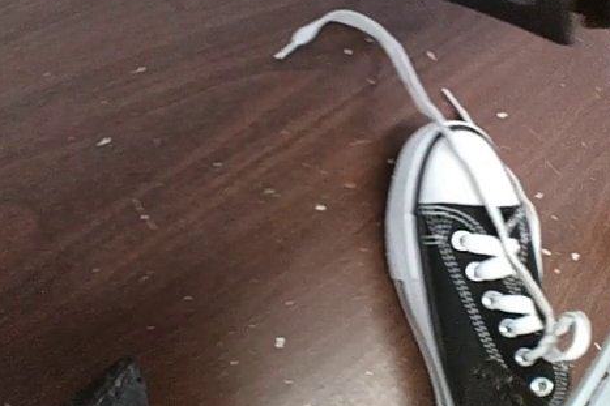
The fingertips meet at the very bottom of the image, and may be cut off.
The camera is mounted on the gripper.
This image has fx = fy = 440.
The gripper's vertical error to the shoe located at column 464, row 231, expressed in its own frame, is 2.7 cm down.
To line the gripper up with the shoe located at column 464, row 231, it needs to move 7.6 cm right.
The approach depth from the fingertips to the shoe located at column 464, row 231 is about 10.6 cm.
